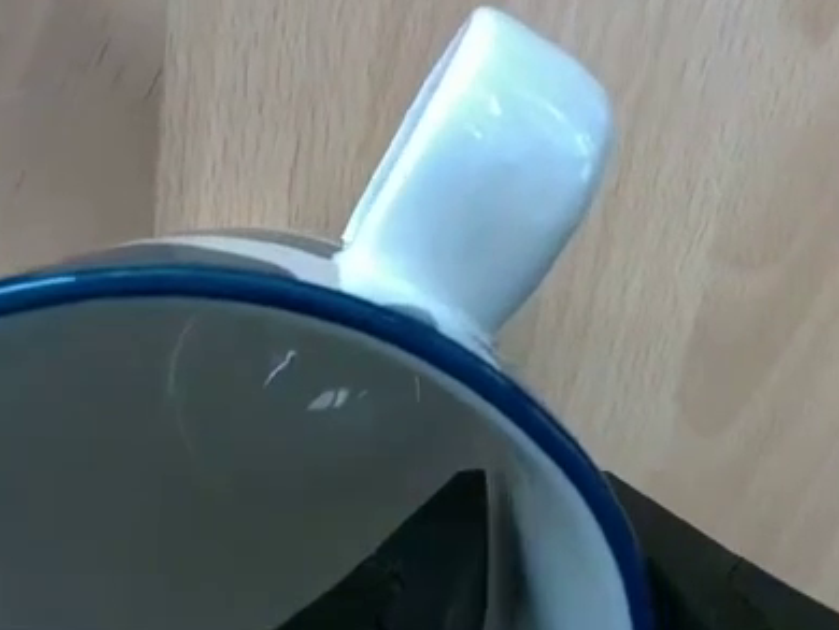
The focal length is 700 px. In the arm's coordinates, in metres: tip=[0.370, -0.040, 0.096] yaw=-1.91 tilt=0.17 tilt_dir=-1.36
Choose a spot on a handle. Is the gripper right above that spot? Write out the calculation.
Handle: at (487, 162)
Spot straight below the gripper: (544, 503)
Offset right in the image ~ -0.011 m
Offset up in the image ~ 0.050 m
Image right, in the arm's axes = (cos(yaw), sin(yaw)) = (cos(-1.91), sin(-1.91)) = (-0.333, -0.943)
Image up, in the arm's axes = (-sin(yaw), cos(yaw)) = (0.943, -0.333)
Move = offset right * image right + offset up * image up = -0.011 * (-0.333, -0.943) + 0.050 * (0.943, -0.333) = (0.051, -0.006) m
Goal = tip + move = (0.370, -0.040) + (0.051, -0.006) = (0.421, -0.046) m
Distance to move = sqrt(0.051**2 + (-0.006)**2) = 0.051 m
Lined up (within 0.02 m)? 0.051 >= 0.02, so no
